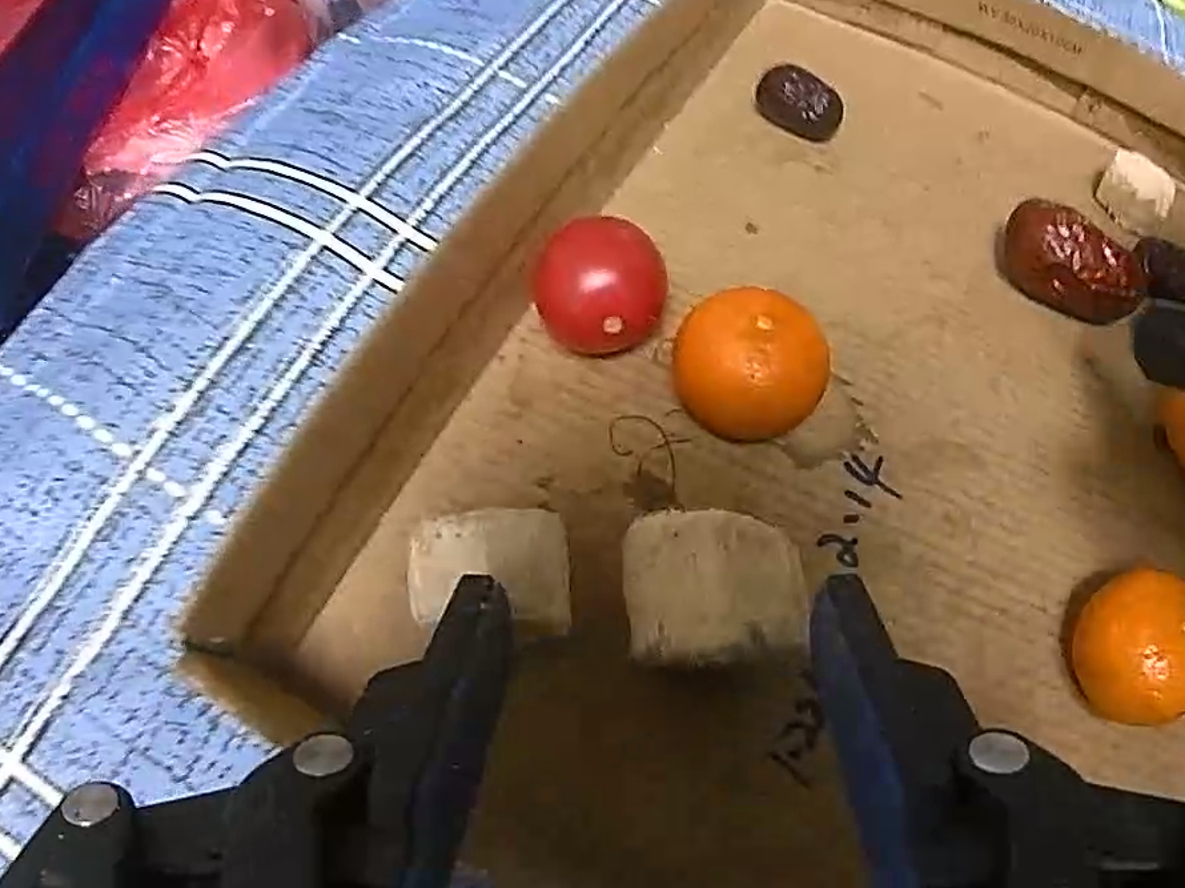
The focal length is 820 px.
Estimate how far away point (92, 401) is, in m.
0.152
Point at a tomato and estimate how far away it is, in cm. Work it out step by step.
Pixel: (602, 274)
Edges: (599, 216), (599, 354)
Apparent size = 354 - 216 = 138 px
Real size ≈ 3.0 cm
Distance = focal length × real size / apparent size = 820 × 3.0 / 138 = 17.8 cm
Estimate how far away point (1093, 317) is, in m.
0.209
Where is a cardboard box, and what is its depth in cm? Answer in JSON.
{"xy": [662, 810], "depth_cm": 13.5}
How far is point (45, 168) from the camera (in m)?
0.448
